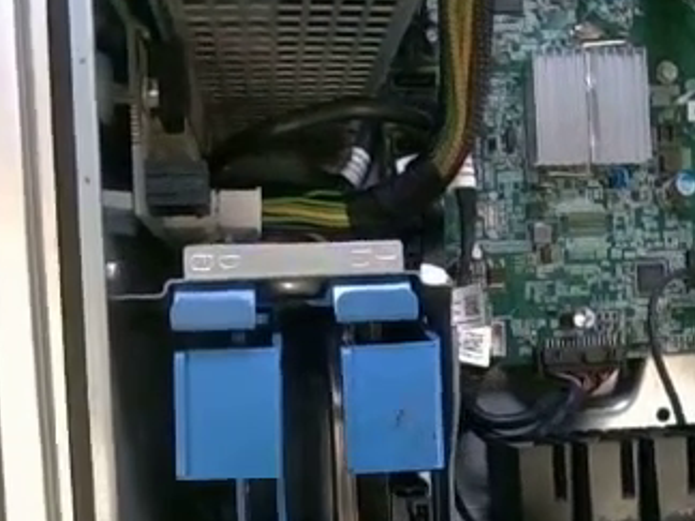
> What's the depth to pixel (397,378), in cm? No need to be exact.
17 centimeters
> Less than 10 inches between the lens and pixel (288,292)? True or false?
true
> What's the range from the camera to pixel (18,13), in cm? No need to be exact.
33 centimeters
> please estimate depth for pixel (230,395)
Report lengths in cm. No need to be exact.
17 centimeters
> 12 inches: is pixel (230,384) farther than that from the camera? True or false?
false
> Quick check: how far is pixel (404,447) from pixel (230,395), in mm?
37 millimeters
